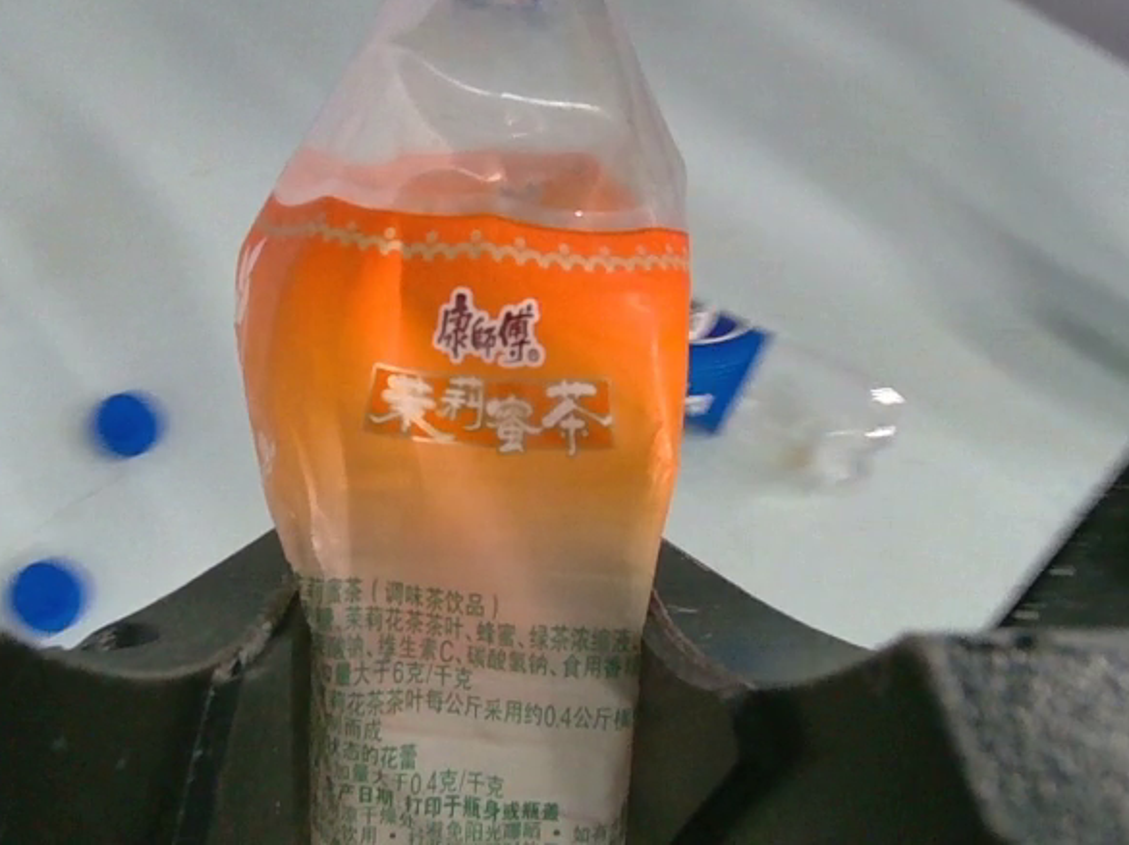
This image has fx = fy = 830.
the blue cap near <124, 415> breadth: 3.3 cm
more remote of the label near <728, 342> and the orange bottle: the label
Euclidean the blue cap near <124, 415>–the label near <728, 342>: 28.3 cm
